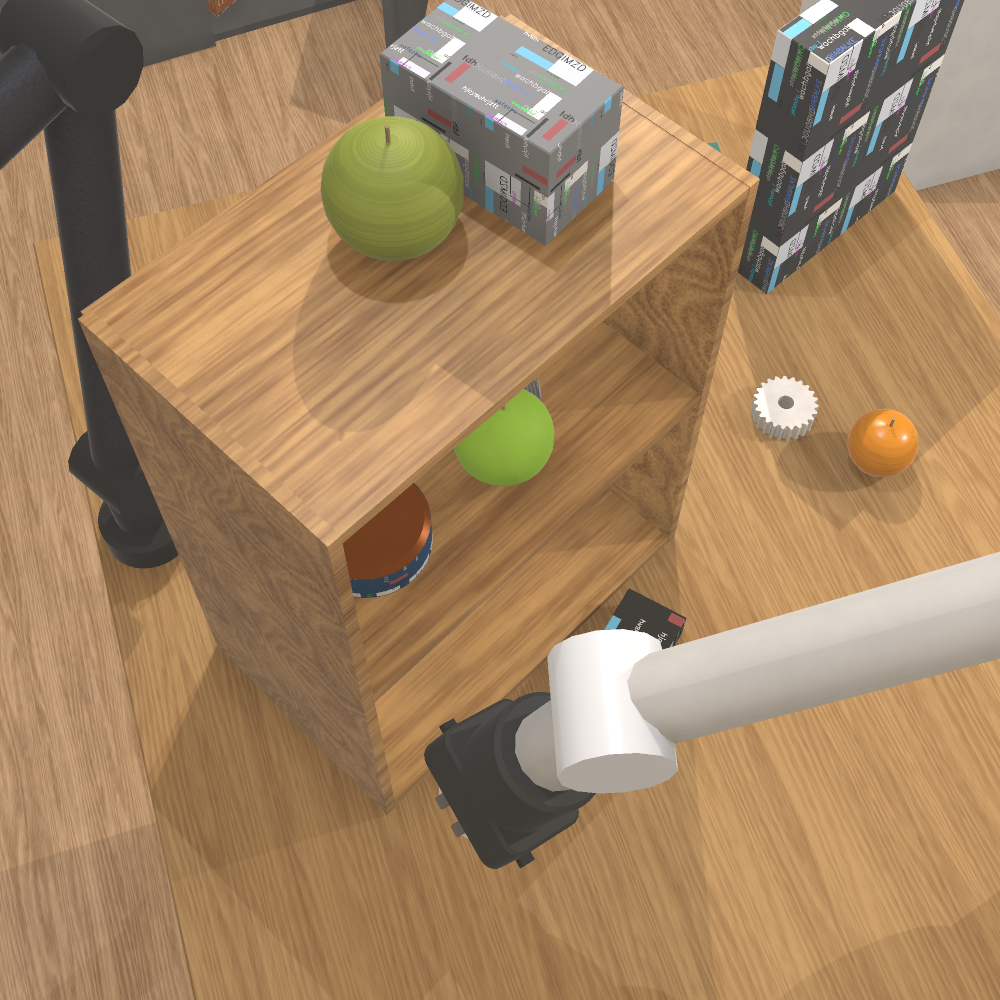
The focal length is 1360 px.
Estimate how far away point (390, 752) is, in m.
1.06
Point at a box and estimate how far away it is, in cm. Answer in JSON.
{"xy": [837, 122], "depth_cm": 114.6}
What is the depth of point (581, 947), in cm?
99.5
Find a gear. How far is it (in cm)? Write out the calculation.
Pixel: (775, 404)
Edges: (753, 399), (815, 417)
Size in pixels = √((815 − 753)² + (417 − 399)²) = 65 px
Physical size ≈ 5.7 cm
Distance = focal length × physical size ÷ size in pixels = 1360 × 5.7 ÷ 65 = 119.3 cm
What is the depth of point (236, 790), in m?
1.05
